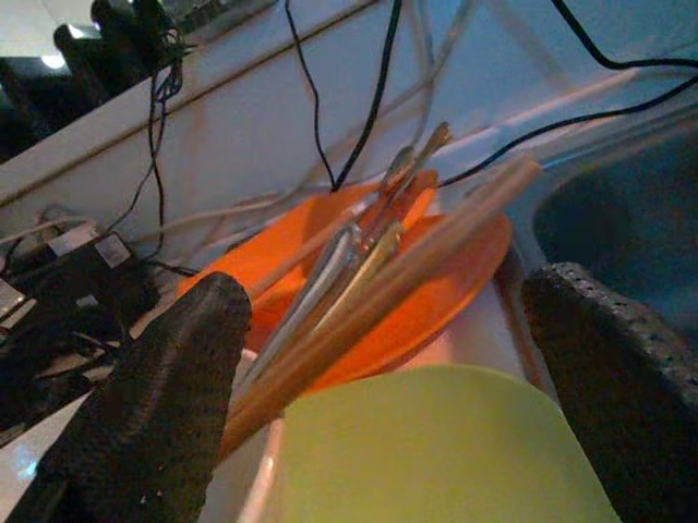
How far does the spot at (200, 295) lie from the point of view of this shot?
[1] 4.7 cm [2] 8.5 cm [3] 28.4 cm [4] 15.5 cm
[2]
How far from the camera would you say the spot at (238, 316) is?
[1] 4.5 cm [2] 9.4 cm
[2]
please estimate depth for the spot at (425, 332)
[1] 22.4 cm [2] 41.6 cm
[1]
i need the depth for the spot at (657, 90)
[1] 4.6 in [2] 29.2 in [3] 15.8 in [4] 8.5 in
[3]
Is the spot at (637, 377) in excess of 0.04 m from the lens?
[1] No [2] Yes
[2]
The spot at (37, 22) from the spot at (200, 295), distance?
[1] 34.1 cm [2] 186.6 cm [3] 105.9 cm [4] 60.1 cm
[3]
